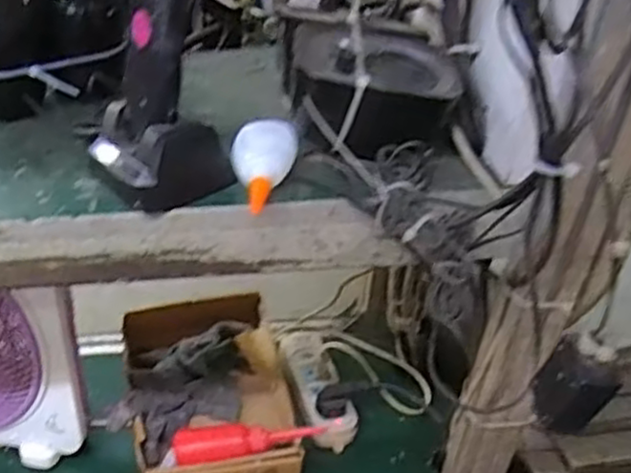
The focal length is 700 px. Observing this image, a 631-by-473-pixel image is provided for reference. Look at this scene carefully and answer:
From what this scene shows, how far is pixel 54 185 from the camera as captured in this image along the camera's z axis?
0.507 metres

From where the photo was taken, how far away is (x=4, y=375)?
69.7 centimetres

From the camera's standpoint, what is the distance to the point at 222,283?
96.4 cm

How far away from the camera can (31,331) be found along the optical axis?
667mm

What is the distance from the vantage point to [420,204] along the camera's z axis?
1.552ft

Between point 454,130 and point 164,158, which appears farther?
point 454,130

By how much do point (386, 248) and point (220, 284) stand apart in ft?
1.551

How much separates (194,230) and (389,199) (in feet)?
0.441

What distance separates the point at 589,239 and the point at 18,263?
401 mm

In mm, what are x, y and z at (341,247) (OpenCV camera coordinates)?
(17, 10, 524)

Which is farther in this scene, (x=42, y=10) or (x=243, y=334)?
(x=243, y=334)

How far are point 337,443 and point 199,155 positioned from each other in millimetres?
451

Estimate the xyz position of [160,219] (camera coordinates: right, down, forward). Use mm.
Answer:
(-109, -11, 484)

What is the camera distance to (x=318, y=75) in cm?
49.8

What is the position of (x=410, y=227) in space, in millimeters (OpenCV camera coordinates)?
(58, -3, 463)

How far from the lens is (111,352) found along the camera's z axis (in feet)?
3.011

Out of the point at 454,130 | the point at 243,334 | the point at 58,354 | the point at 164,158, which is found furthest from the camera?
the point at 243,334

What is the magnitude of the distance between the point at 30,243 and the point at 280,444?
1.243ft

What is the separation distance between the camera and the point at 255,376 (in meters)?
0.821

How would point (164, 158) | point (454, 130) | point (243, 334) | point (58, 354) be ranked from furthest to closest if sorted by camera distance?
point (243, 334)
point (58, 354)
point (454, 130)
point (164, 158)

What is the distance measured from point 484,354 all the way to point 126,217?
311mm

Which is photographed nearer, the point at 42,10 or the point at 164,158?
the point at 164,158

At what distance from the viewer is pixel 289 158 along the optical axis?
51.8 centimetres
